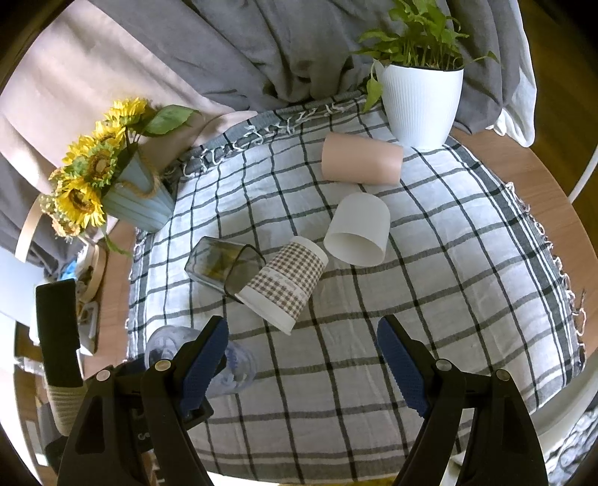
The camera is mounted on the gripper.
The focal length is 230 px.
Along the viewing direction, how far away is the checked cloth located at column 430, row 299?
1) 117.7cm
2) 38.5cm
3) 22.0cm
4) 67.4cm
3
how far between the surface at column 270, row 338 and the checked cloth located at column 430, row 299
1) 4.1cm
2) 18.8cm
3) 8.8cm
2
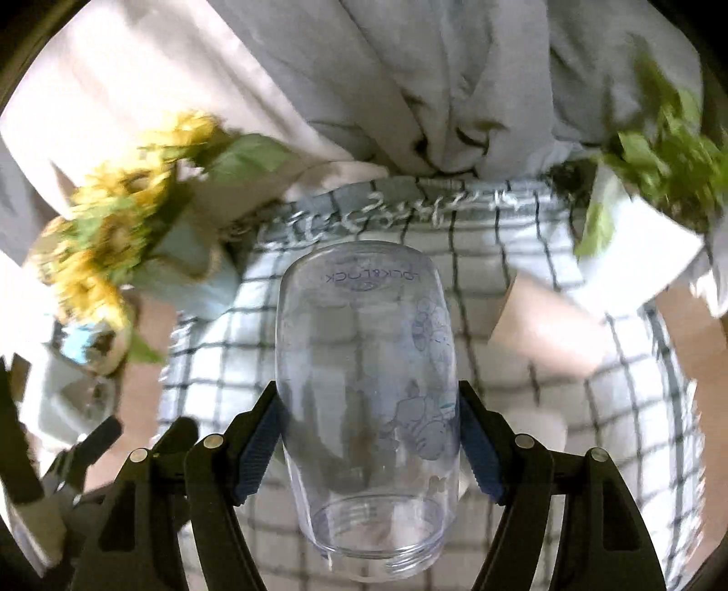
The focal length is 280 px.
Along the viewing direction, how far away is the tan paper cup located at column 546, row 336?
1) 65.6cm
2) 19.4cm
3) 35.7cm
2
how far between the surface at column 526, row 216 and the surface at column 407, row 514
1) 162.6cm
2) 36.6cm
3) 342.5cm
4) 77.1cm
2
